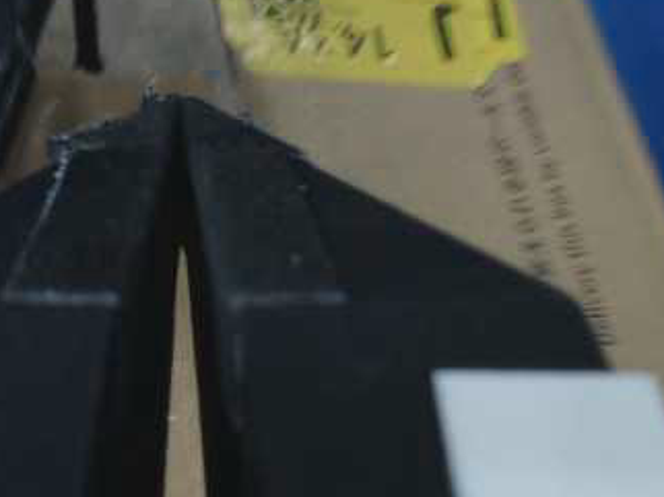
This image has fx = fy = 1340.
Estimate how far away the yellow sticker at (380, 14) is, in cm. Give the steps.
Real span ≈ 6.1 cm
Edge pixels: (220, 3), (520, 24)
Span in pixels = √((520 - 220)² + (24 - 3)²) = 301 px
Depth = focal length × real span / span in pixels = 1340 × 6.1 / 301 = 27.2 cm
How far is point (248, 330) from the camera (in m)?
0.091
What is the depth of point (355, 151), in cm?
23.6
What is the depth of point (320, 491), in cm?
7.9
